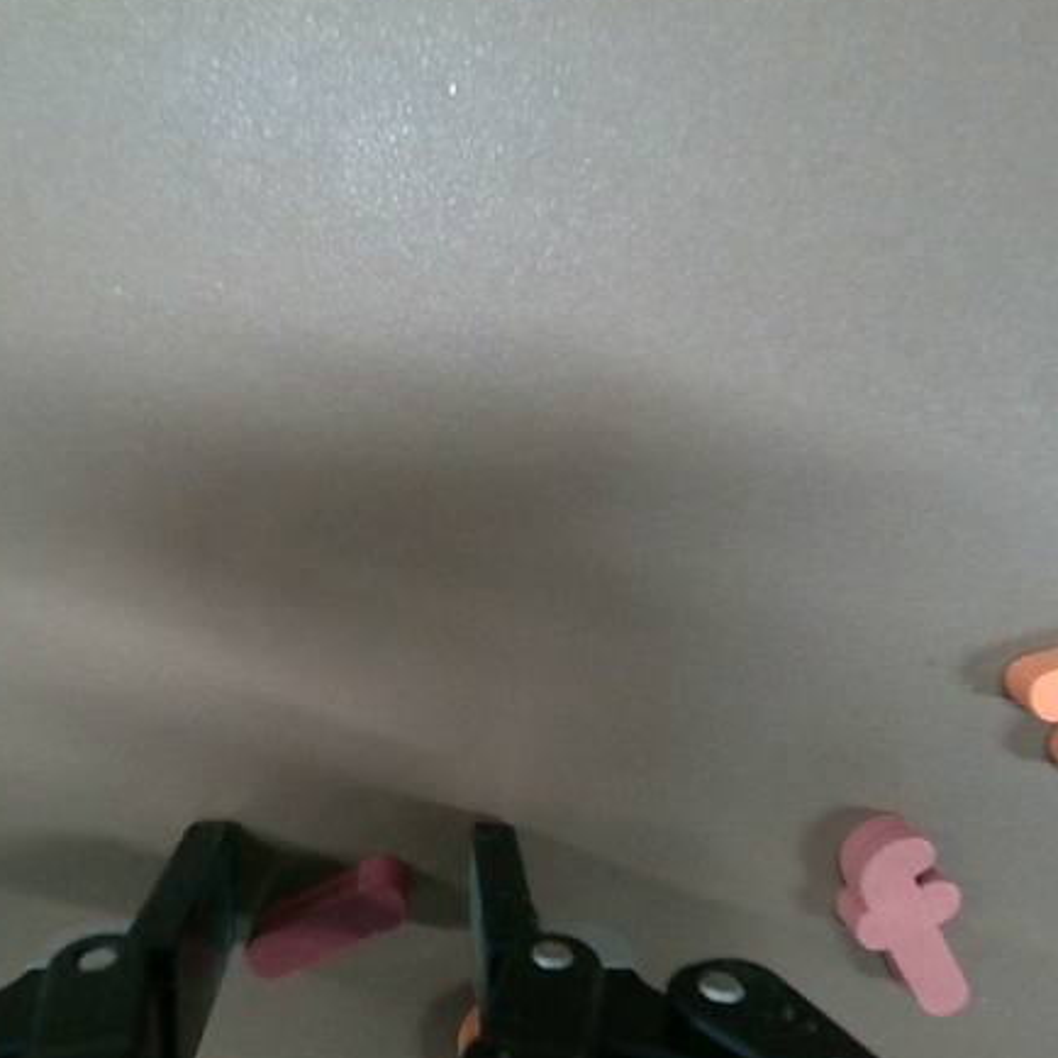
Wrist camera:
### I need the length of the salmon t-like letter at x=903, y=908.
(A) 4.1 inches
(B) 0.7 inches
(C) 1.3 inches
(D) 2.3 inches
(C) 1.3 inches

